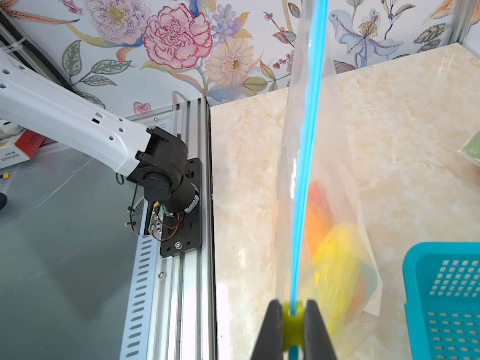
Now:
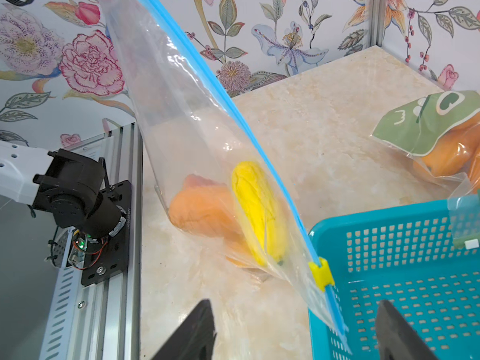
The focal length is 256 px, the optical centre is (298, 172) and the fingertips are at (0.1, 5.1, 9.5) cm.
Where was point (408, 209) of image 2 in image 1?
out of view
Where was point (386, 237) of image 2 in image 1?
out of view
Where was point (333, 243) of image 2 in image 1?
[427, 268]
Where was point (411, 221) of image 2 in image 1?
out of view
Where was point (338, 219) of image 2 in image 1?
[437, 245]
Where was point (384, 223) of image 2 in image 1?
out of view
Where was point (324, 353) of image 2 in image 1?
out of view
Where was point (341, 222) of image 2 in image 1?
[441, 249]
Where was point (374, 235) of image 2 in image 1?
[472, 267]
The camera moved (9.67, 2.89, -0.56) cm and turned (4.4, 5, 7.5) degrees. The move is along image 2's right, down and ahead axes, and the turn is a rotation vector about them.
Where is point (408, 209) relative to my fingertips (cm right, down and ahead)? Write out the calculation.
In image 1: out of view, so can't triangulate
Depth: about 30.1 cm
Right of the camera: about 12.9 cm
Down from the camera: about 4.0 cm
Offset = (right, down, depth) - fingertips = (12.9, 4.0, 30.1) - (0.1, 5.1, 9.5) = (12.8, -1.1, 20.6) cm
Would closing now pinch that exact spot? no
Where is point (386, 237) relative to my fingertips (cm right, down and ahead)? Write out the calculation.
In image 1: out of view, so can't triangulate
Depth: about 31.8 cm
Right of the camera: about 11.0 cm
Down from the camera: about 7.5 cm
Offset = (right, down, depth) - fingertips = (11.0, 7.5, 31.8) - (0.1, 5.1, 9.5) = (10.9, 2.4, 22.3) cm
Would closing now pinch that exact spot? no
